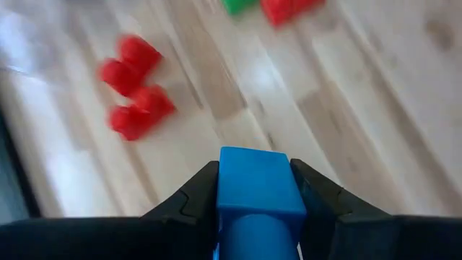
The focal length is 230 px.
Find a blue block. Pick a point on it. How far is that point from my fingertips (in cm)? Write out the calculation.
Where the fingertips would meet: pixel (254, 172), depth ≈ 11.0 cm
Blue block: pixel (257, 189), depth ≈ 7.9 cm
Ahead = object depth - fingertip depth = 7.9 - 11.0 = -3.1 cm
Right of the fingertips ≈ -0.2 cm
Down from the fingertips ≈ 0.0 cm
Distance = √(ahead² + right² + down²) = √((-3.1)² + (-0.2)² + 0.0²) = 3.1 cm
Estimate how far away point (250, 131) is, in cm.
24.7
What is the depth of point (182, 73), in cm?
26.5
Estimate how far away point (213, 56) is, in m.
0.261
